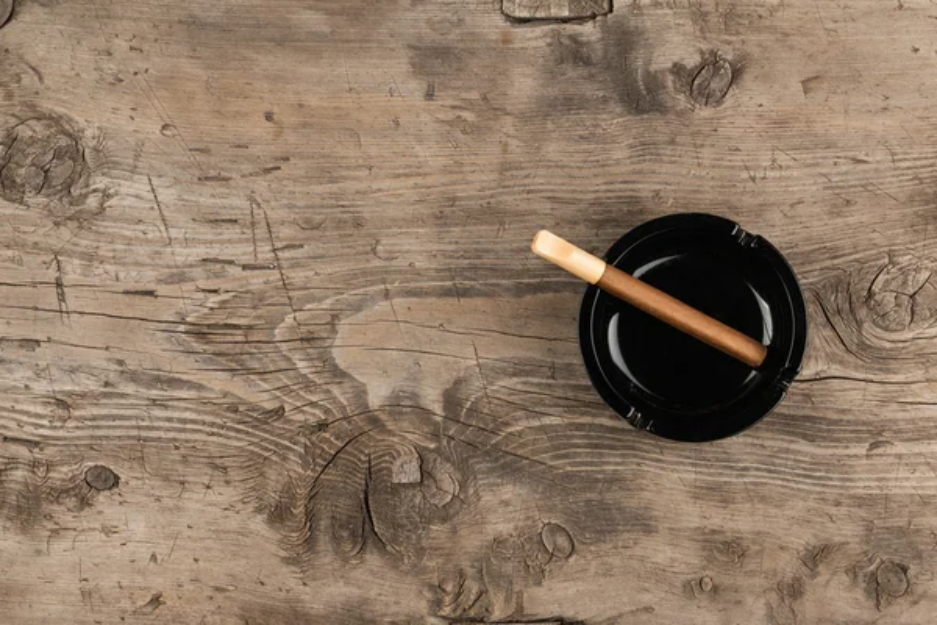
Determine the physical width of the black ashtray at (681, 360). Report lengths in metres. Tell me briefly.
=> In reality, the black ashtray at (681, 360) is 0.101 m wide.
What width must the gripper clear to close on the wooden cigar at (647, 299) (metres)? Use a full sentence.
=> The true width of the wooden cigar at (647, 299) is 0.009 m.
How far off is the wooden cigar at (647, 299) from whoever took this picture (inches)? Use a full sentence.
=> The distance from the camera to the wooden cigar at (647, 299) is 22.1 in.
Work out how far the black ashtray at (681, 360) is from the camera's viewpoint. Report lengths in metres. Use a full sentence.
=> The distance from the camera to the black ashtray at (681, 360) is 0.600 m.
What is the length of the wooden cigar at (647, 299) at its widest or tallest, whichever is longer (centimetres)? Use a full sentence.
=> Physically, the wooden cigar at (647, 299) is about 10.9 cm in length.
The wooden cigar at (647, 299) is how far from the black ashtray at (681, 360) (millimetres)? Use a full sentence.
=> The straight-line distance between the black ashtray at (681, 360) and the wooden cigar at (647, 299) is 51 mm.
